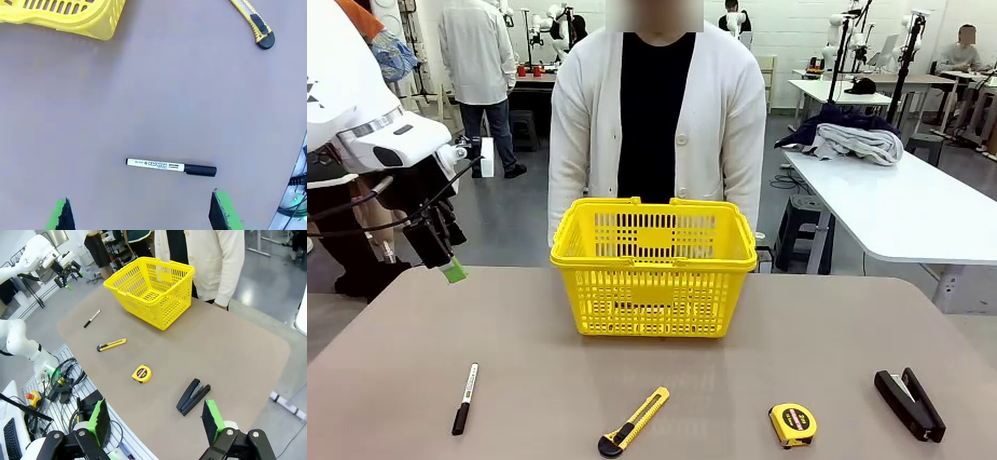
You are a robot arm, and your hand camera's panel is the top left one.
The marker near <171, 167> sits 0.37 metres from the camera.
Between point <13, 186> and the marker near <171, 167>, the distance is 0.28 metres.
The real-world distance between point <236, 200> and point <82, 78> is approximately 0.31 metres.
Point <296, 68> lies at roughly 0.37 metres from the camera.
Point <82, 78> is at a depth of 0.37 metres.
